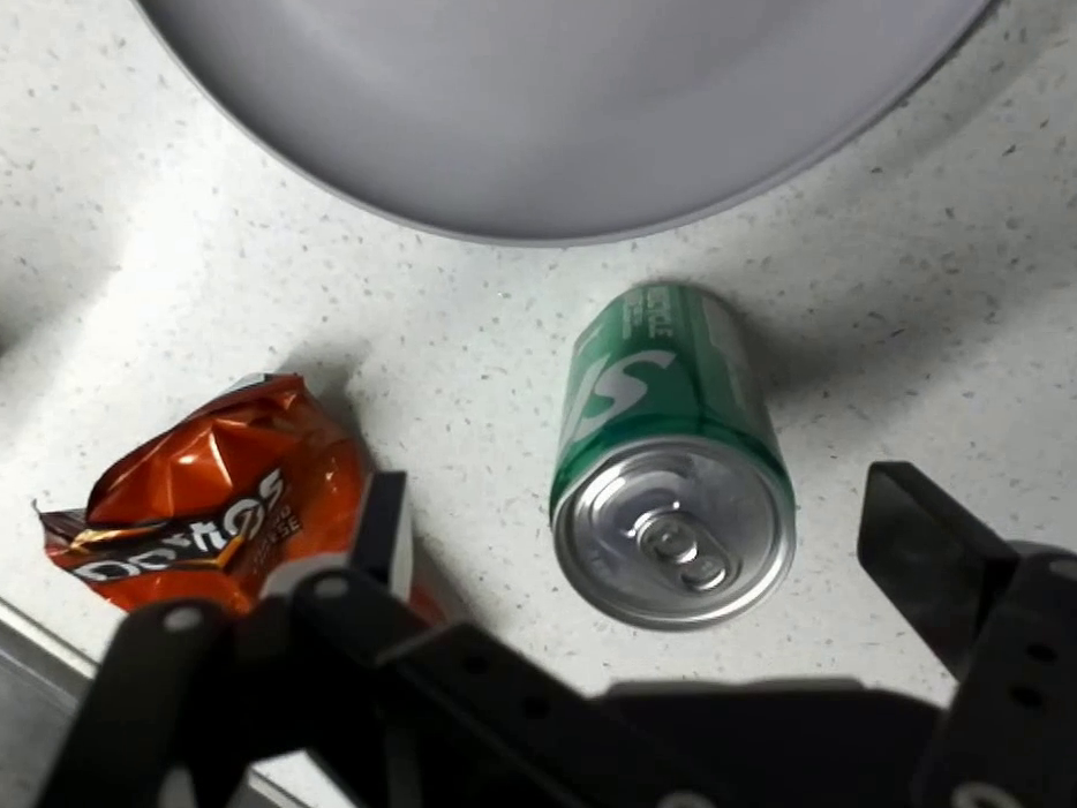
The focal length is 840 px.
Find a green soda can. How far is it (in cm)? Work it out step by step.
Pixel: (673, 457)
Edge pixels: (550, 493), (771, 426)
Apparent size = √((771 - 550)² + (493 - 426)²) = 231 px
True size ≈ 5.3 cm
Depth = focal length · true size / apparent size = 840 · 5.3 / 231 = 19.3 cm
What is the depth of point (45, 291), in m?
0.317
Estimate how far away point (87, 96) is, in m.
0.280
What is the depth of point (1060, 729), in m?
0.077
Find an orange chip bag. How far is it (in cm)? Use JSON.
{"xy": [217, 496], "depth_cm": 27.5}
